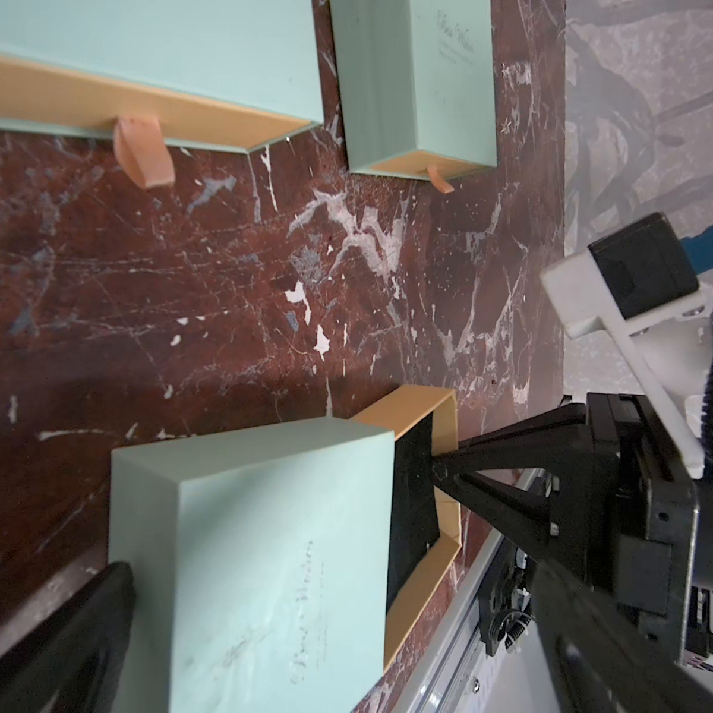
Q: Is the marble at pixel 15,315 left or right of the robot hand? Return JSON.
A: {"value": "left"}
